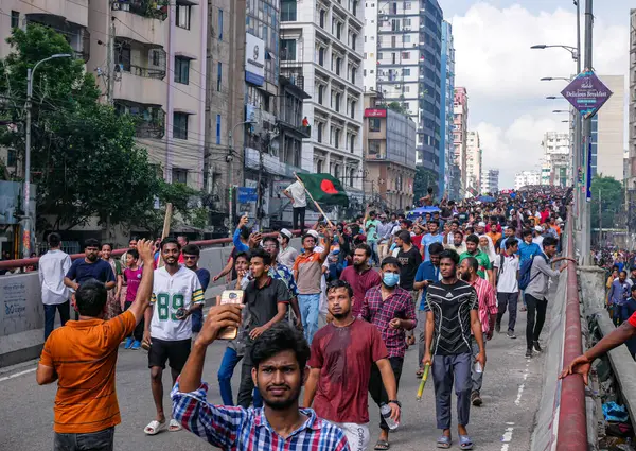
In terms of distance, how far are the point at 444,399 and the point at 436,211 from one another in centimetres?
3094

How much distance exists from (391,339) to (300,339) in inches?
194

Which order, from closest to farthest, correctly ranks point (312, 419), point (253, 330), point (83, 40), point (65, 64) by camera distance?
1. point (312, 419)
2. point (253, 330)
3. point (65, 64)
4. point (83, 40)

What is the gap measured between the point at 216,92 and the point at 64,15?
517 inches

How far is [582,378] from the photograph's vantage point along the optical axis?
200 inches

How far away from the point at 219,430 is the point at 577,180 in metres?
28.2

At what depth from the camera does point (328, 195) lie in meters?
27.4

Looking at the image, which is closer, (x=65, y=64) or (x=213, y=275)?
(x=213, y=275)

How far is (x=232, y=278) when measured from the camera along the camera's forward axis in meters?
15.7

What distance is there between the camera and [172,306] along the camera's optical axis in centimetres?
791

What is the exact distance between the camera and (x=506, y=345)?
1402cm

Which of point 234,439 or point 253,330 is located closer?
point 234,439

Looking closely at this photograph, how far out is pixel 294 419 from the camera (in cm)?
287

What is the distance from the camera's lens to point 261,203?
50.0m

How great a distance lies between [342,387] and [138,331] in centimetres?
814

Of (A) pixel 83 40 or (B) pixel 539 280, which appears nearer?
(B) pixel 539 280

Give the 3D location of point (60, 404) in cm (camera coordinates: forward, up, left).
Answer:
(520, -108, 155)

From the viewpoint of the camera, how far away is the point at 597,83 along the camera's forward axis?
55.8ft

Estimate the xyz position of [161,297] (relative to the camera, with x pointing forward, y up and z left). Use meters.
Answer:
(7.96, -0.66, 1.44)

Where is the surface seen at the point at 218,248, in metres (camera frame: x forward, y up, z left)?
(21.27, -0.57, 2.44)

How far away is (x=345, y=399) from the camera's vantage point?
19.1ft

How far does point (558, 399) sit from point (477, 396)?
14.6 ft

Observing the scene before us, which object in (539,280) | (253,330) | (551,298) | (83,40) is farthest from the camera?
(83,40)
